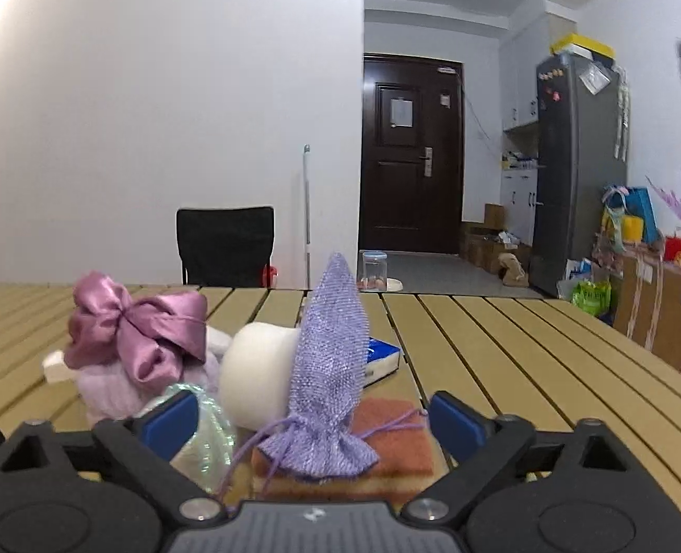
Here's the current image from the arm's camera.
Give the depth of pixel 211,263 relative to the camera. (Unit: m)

1.31 m

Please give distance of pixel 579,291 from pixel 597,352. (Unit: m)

1.96 m

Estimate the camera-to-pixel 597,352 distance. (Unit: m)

0.40 m

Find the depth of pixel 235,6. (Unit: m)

1.51 m

